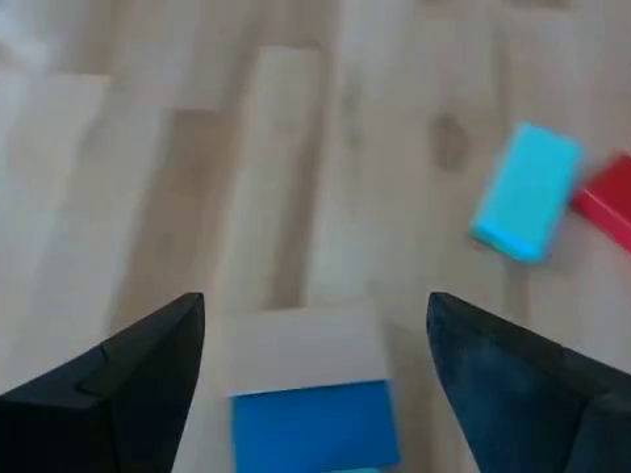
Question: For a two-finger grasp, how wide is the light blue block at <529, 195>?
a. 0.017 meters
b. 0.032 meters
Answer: b

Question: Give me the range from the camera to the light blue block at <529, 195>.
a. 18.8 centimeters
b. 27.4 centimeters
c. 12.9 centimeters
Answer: a

